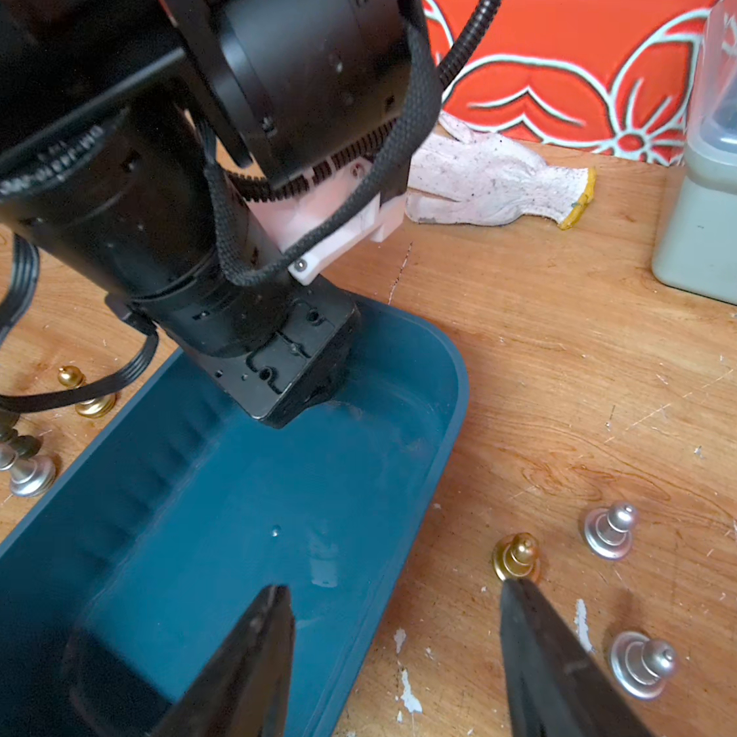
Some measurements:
* **the small metal fitting at (643, 660) lateral offset from jaws:** right: 105 millimetres
* **TCP approach distance the gold pawn at (516, 553):** 86 millimetres
* **jaw tip to the silver pawn at (608, 523) distance:** 168 millimetres
* **TCP to the small metal fitting at (643, 660) along tool axis:** 52 millimetres
